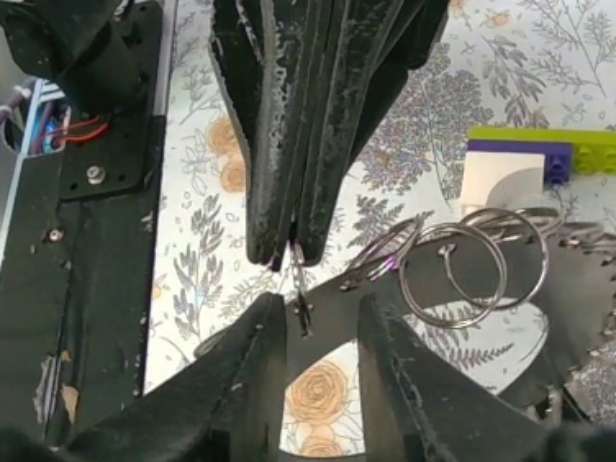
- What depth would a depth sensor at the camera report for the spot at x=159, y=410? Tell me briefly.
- I'd say 3.4 in.
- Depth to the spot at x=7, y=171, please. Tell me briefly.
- It's 23.0 in away.
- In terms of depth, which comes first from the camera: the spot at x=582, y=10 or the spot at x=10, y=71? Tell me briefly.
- I'd say the spot at x=582, y=10.
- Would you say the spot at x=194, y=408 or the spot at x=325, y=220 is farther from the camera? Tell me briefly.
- The spot at x=325, y=220 is more distant.
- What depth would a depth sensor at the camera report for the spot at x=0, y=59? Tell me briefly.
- Depth: 25.8 in.
